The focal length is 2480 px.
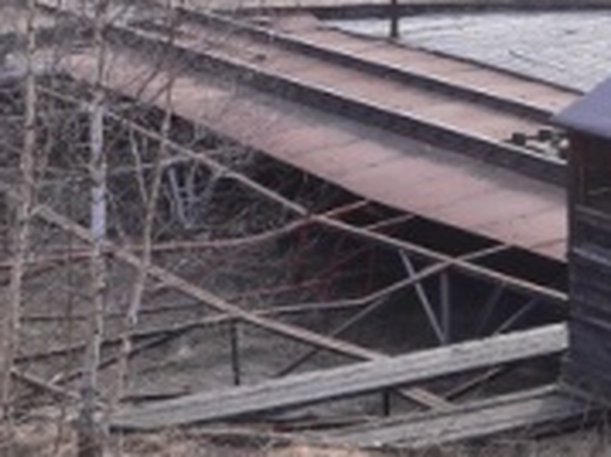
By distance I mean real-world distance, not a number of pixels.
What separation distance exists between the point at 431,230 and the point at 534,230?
1180 mm

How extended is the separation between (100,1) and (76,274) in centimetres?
680

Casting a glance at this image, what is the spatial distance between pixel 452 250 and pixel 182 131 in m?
3.95

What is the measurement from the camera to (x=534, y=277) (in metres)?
17.3

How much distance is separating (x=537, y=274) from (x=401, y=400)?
151 cm

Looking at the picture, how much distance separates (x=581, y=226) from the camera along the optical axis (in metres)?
14.6

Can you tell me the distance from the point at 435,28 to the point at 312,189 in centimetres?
664

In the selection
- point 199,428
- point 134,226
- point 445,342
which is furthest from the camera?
point 134,226

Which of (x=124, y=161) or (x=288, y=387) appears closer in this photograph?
(x=288, y=387)

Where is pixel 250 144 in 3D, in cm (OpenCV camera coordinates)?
(-44, -68, 2044)

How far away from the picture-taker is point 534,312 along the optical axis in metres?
17.9

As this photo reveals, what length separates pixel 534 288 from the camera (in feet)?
54.1

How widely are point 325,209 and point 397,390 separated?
473cm

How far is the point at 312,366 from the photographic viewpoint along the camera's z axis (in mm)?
17959

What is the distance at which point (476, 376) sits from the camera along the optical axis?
1591cm

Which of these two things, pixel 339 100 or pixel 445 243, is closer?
pixel 445 243

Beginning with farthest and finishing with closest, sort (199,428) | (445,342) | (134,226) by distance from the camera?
1. (134,226)
2. (445,342)
3. (199,428)

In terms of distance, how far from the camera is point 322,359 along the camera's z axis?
18.1 meters

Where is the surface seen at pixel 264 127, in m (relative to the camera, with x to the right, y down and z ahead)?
(-0.34, -0.85, 21.16)

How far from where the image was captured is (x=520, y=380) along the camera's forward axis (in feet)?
53.6

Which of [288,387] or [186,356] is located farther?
[186,356]

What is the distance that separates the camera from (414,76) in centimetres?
2277

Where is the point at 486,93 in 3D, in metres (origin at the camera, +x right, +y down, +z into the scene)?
(1.60, -1.19, 21.92)
